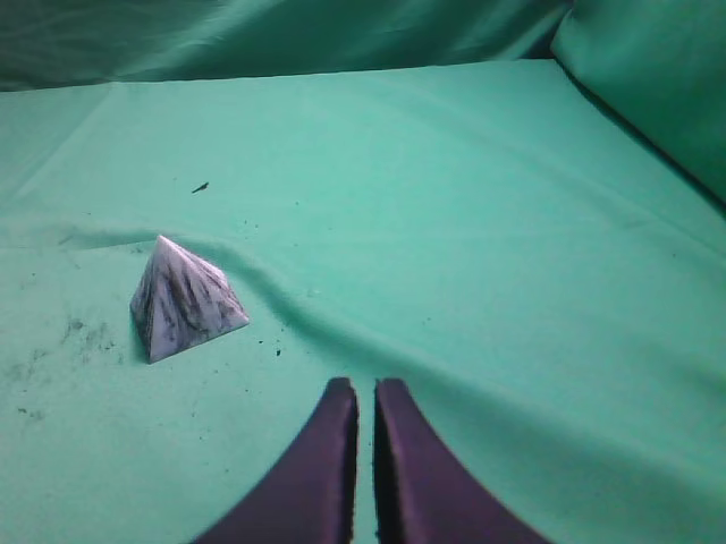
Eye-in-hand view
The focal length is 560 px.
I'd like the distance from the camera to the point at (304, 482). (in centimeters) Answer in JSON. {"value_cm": 7.6}
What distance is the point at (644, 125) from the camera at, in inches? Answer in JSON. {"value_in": 19.2}
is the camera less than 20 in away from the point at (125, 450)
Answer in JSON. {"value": true}
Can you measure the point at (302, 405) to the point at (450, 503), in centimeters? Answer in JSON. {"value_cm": 21.4}
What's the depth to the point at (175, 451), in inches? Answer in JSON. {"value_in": 10.2}
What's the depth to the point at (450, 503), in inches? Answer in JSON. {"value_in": 2.8}
